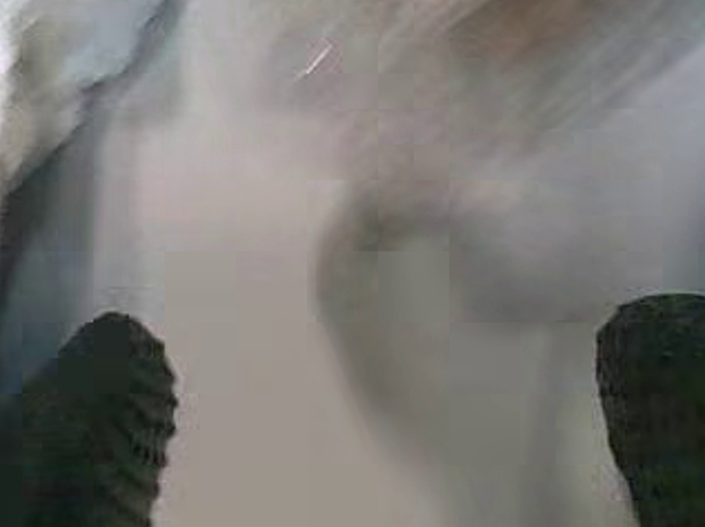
Operator: When you look at this picture and think about how far things are from the camera, which would you say is nearer, pixel (396, 479) or pixel (292, 216)? Tell me briefly.
Robot: Looks like pixel (396, 479).
Operator: Where along the depth axis is pixel (234, 294), counting from the camera? Answer in cm. Tell me briefly.
Robot: 16.1 cm from the camera.
Operator: Camera-to-pixel (614, 425) range? Answer in cm. Tell me briefly.
Robot: Estimated at 10.1 cm.
Operator: Which one is more in the foreground, pixel (552, 314) or pixel (648, 479)? Tell me briefly.
Robot: Pixel (648, 479), I think.
Operator: Kindly provide the distance between pixel (234, 294) and pixel (614, 425). Answer in cm. Tell me briefly.
Robot: The distance is about 7.9 cm.
